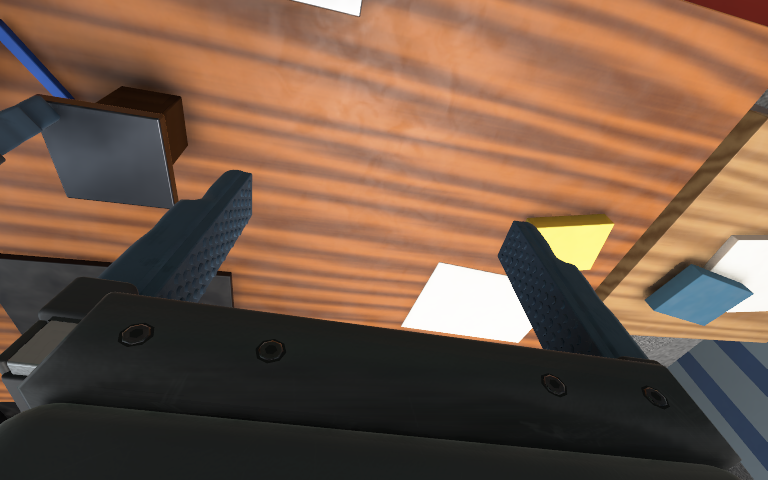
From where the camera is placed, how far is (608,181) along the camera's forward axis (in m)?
0.523

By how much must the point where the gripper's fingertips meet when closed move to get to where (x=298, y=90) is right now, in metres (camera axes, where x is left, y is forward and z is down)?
(0.097, 0.247, -0.160)

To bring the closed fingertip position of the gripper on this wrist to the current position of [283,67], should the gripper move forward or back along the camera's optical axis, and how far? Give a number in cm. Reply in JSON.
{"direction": "forward", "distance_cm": 23.0}

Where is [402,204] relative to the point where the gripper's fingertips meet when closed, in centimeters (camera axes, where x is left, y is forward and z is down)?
(-2.7, 36.1, -4.2)

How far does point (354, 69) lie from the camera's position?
15.39 inches

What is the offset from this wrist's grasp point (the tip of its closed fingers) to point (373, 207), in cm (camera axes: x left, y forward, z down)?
(1.5, 35.9, -3.7)

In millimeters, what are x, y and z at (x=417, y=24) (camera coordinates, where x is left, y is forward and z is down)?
(-35, 369, -226)

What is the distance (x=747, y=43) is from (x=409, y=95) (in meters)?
0.404

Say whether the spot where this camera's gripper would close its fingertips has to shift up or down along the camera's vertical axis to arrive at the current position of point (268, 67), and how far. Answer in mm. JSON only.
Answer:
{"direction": "up", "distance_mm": 177}

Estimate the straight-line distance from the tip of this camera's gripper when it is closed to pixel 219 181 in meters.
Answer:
0.066

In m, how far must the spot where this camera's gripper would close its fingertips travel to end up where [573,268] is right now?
0.076

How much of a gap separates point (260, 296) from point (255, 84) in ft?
1.158

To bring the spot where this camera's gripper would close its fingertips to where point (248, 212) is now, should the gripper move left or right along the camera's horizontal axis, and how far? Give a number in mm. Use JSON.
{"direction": "left", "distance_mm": 55}

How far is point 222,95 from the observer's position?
39.5 cm

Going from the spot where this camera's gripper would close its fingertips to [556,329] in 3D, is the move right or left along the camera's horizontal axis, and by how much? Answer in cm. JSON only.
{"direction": "right", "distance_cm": 5.5}

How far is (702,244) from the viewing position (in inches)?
30.78

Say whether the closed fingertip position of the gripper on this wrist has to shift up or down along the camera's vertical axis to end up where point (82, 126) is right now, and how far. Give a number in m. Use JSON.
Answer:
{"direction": "up", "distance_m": 0.087}

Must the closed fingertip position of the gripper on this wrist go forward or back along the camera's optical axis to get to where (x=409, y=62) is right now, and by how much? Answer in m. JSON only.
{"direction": "forward", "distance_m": 0.239}

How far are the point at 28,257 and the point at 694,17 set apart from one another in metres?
0.903

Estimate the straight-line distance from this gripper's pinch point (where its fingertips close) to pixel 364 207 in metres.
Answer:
0.360
